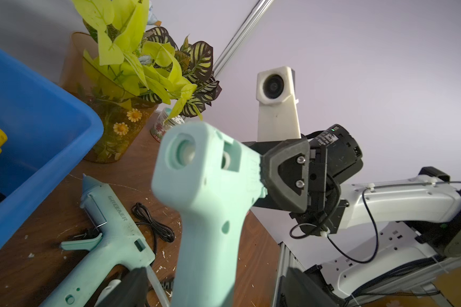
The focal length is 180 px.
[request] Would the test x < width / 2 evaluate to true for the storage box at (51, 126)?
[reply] yes
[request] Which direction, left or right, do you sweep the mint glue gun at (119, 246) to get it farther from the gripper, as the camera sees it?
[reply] left
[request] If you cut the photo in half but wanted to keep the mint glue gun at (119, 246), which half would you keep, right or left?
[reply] left
